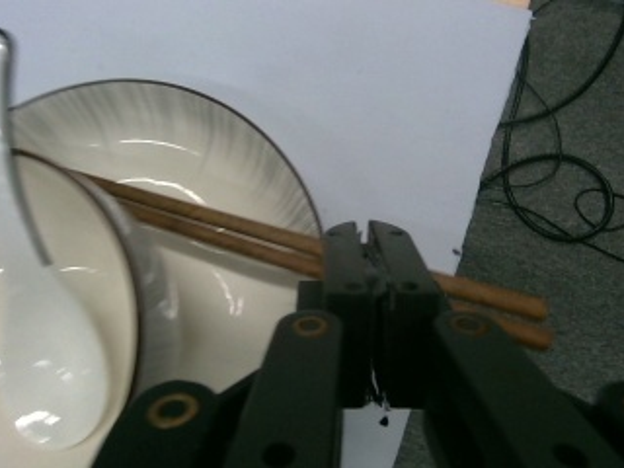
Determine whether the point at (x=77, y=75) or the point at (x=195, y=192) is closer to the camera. the point at (x=195, y=192)
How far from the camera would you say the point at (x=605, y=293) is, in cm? approx. 77.9 centimeters
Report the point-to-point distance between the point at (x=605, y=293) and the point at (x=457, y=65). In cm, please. approx. 77.8 centimeters
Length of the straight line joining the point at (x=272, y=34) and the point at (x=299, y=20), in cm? approx. 1.6 centimeters
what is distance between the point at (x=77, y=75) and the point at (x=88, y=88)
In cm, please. approx. 4.9 centimeters
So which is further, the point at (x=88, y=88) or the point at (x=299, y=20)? the point at (x=299, y=20)
